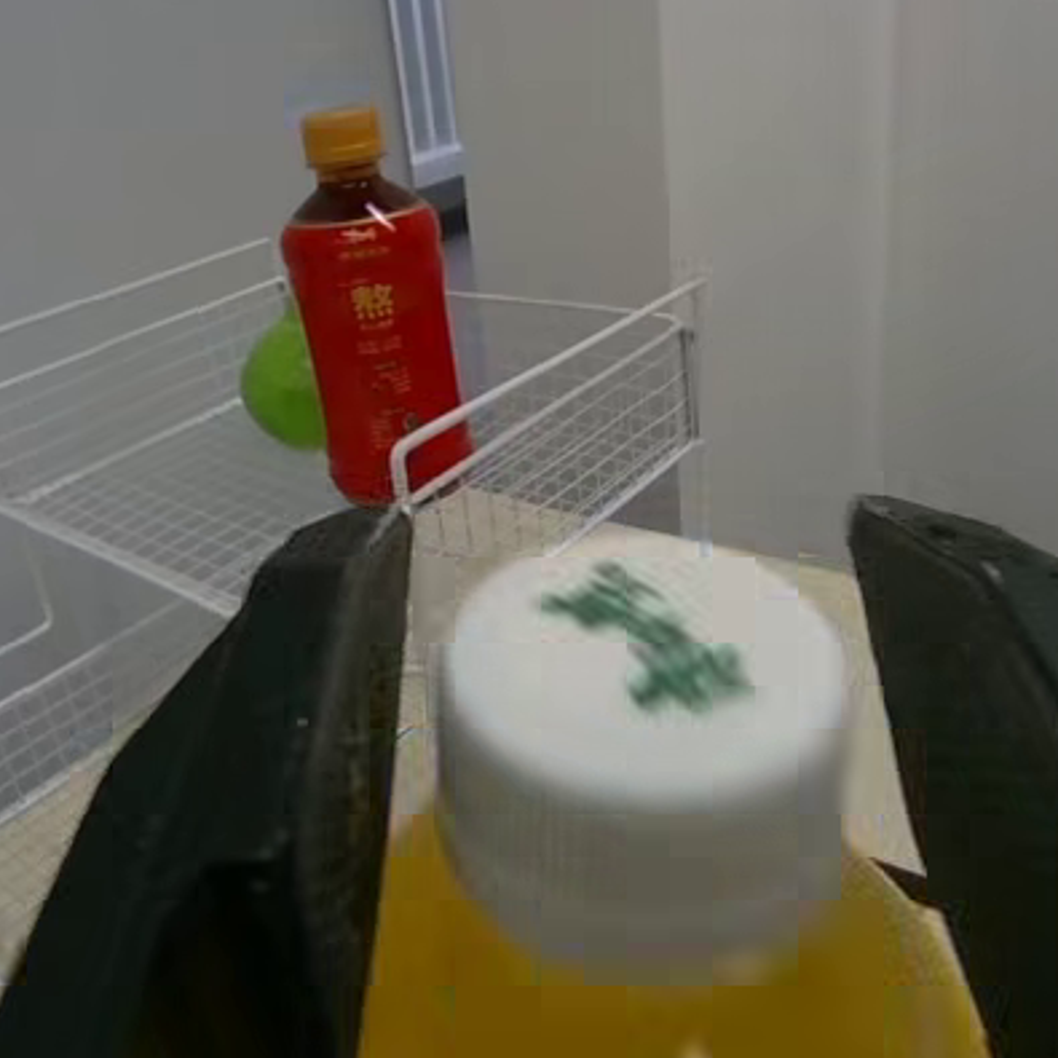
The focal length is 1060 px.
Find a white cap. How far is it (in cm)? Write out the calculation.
Location: (644, 703)
Edge pixels: (440, 758), (842, 758)
Span in pixels = 842 - 440 = 402 px
Real span ≈ 3.0 cm
Depth = focal length · real span / span in pixels = 1060 · 3.0 / 402 = 7.9 cm
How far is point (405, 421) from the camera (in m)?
0.389
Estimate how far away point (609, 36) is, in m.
0.707
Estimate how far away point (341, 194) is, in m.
0.369
